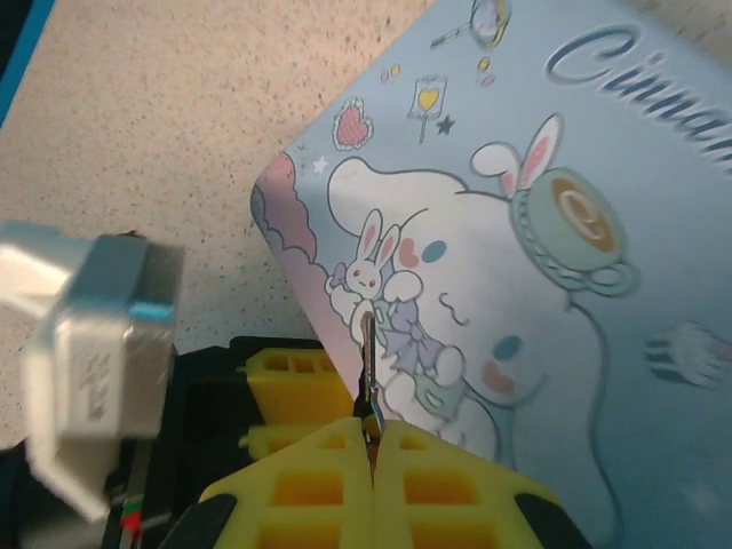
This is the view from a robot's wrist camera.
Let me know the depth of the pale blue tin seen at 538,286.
11.5 centimetres or so.
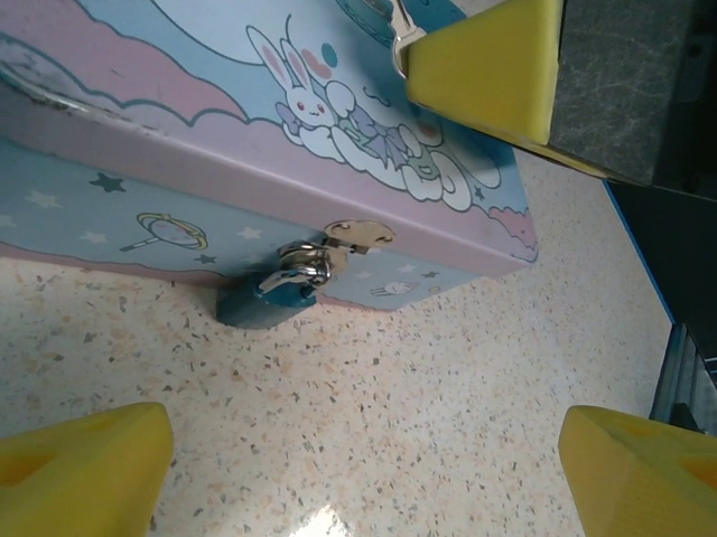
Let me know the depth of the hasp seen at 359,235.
12.0 centimetres or so.
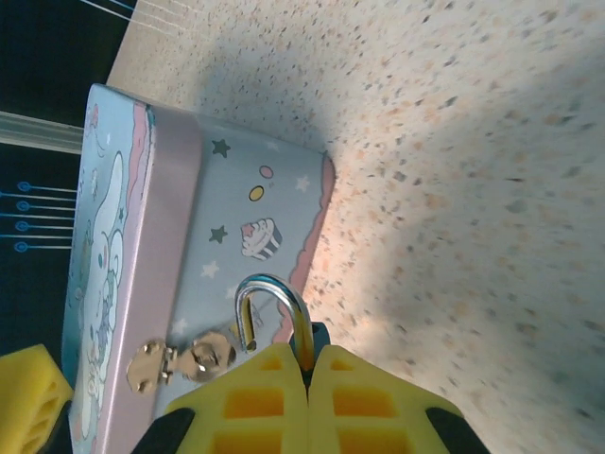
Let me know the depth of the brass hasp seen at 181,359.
13.4 centimetres or so.
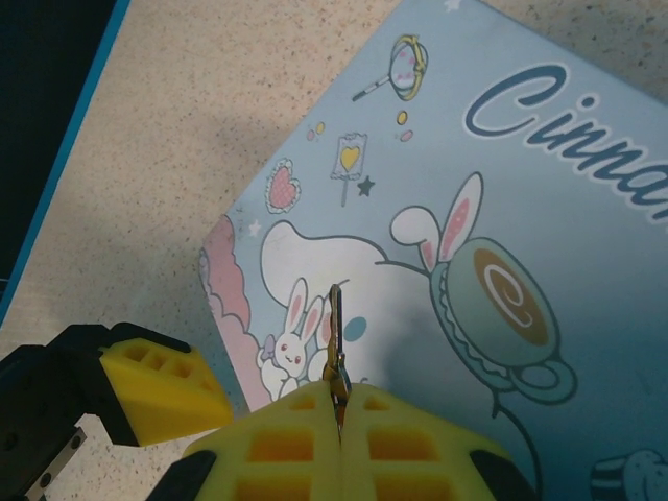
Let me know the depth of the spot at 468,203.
9.8 centimetres or so.
